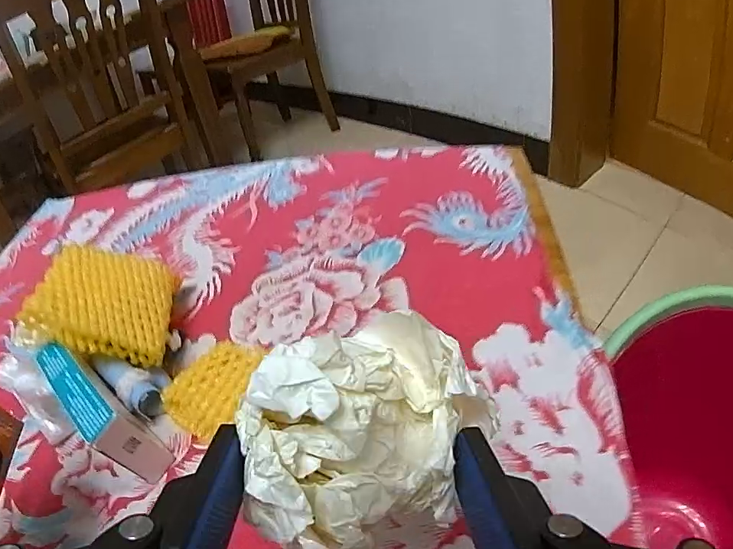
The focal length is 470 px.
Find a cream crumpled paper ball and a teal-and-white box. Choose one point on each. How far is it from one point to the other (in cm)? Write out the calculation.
Cream crumpled paper ball: at (356, 430), depth ≈ 10.3 cm
Teal-and-white box: at (87, 404), depth ≈ 18.9 cm
Gap in the image plane ≈ 12.3 cm
Depth gap = 18.9 - 10.3 = 8.6 cm
Total distance = sqrt(gap in the image plane^2 + depth gap^2) = sqrt(12.3^2 + 8.6^2) = 15.0 cm
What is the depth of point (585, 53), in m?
1.027
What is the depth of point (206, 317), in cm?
29.6
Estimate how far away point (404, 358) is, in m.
0.119
